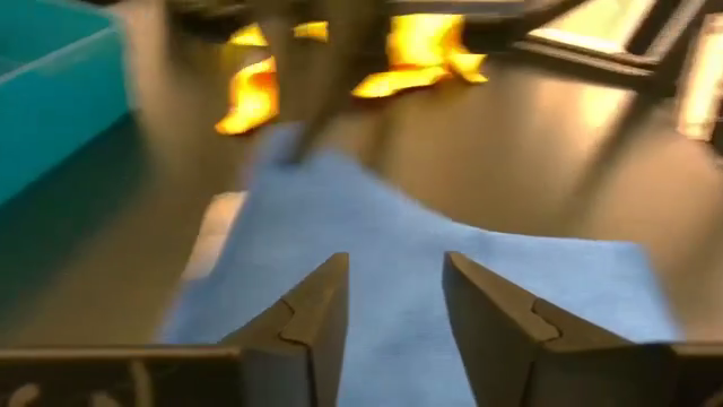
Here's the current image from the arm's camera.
Q1. Estimate how far the yellow towel at 427,54 sits to the left or right of the gripper tips. (Unit: meters)
A1. right by 0.062

Q2. The yellow towel at 427,54 — how far ahead of the fingertips along the approach axis? (Unit: meters) Leave out the unit.
A2. 0.362

Q3. Which one, up or down in the camera frame, makes the tool point straight at the yellow towel at 427,54?
A3. up

